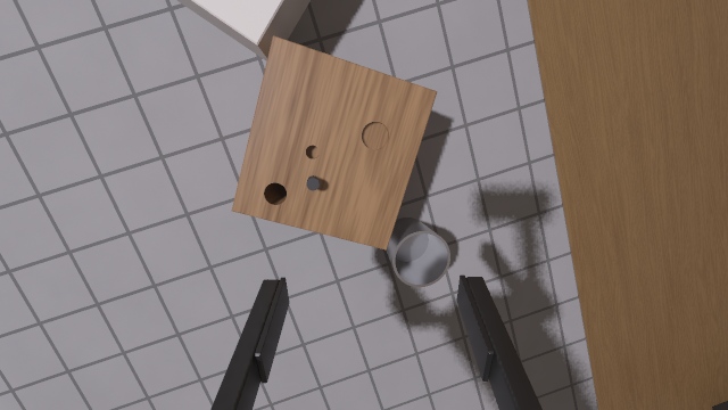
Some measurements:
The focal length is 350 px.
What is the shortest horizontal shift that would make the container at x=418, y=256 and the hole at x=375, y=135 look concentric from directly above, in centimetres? 8.5
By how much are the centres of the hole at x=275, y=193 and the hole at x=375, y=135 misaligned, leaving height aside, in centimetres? 6.1
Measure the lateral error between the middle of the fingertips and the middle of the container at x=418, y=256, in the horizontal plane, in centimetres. 4.8
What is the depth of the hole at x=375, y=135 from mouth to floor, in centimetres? 0.3
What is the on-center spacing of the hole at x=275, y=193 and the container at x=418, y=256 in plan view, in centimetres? 9.9
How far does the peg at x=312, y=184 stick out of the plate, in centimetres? 1.0
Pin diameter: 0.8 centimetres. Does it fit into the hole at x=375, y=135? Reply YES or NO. YES
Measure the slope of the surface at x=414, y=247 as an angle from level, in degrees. 0
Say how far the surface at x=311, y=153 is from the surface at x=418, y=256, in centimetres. 12.3
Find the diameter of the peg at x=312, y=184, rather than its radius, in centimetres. 0.6
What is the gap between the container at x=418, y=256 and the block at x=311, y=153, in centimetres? 1.1
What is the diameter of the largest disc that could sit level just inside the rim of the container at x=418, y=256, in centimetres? 3.5
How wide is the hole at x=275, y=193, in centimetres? 1.2
